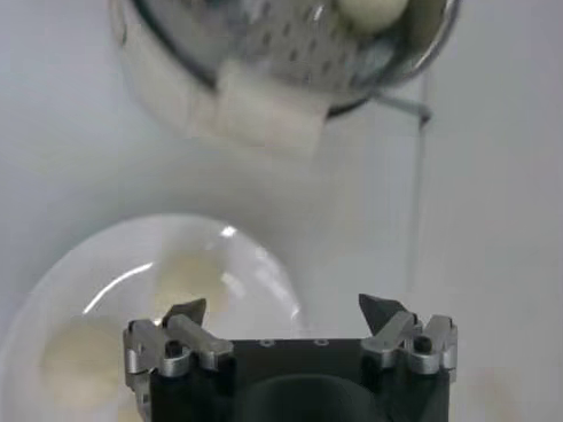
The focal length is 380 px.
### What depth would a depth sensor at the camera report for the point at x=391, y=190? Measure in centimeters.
56.1 cm

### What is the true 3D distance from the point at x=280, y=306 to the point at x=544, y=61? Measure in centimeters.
71.1 cm

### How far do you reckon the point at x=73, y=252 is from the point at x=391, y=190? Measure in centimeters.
42.1 cm

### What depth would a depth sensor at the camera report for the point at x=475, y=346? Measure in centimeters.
60.3 cm

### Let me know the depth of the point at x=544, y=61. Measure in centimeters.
74.4 cm

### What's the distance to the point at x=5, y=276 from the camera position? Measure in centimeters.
34.7 cm

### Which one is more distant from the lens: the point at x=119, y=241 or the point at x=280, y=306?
the point at x=280, y=306

